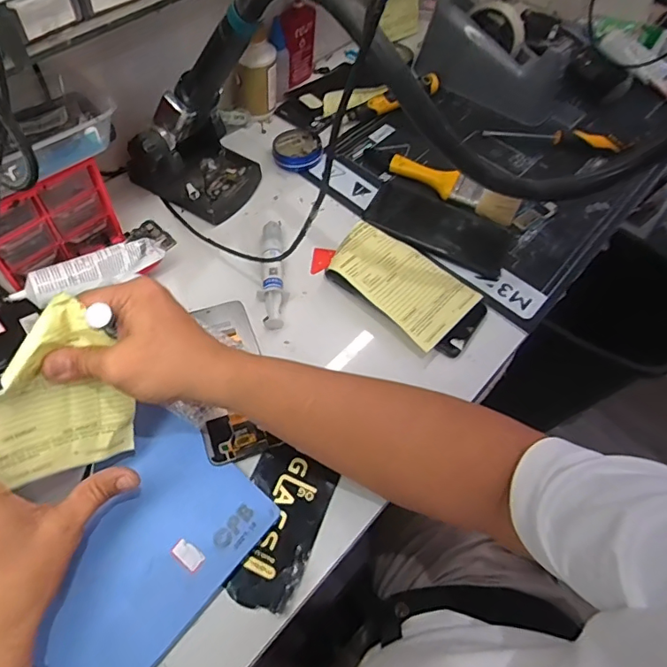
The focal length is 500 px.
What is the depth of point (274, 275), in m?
0.521
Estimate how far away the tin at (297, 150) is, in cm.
64.0
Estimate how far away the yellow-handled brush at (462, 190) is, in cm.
60.9
